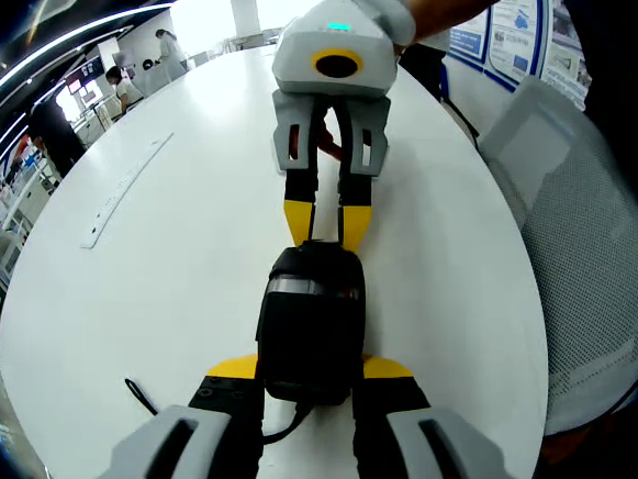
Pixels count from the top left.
> depth from camera for the case located at <313, 329>
(in m) Roughly is fine. Reply in plain English.
Somewhere near 0.08 m.
> depth from camera for pixel <222, 205>
(in m) Roughly is fine. Reply in plain English.
Somewhere near 0.23 m.
> depth from camera for pixel <379, 120>
(in m) Roughly is fine. Reply in plain English.
Somewhere near 0.15 m.
> depth from camera for pixel <379, 76>
(in m) Roughly is fine. Reply in plain English.
Somewhere near 0.11 m.
